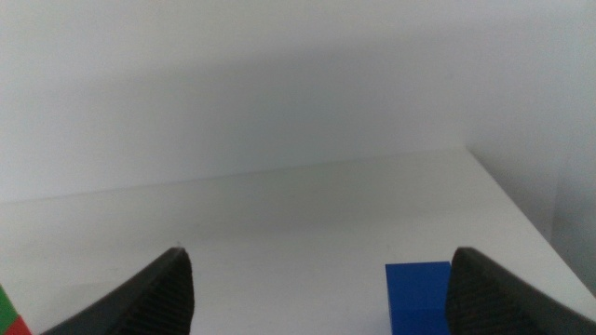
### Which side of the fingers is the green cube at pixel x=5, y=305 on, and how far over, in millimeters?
240 mm to the left

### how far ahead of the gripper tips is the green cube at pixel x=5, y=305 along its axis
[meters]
0.17 m

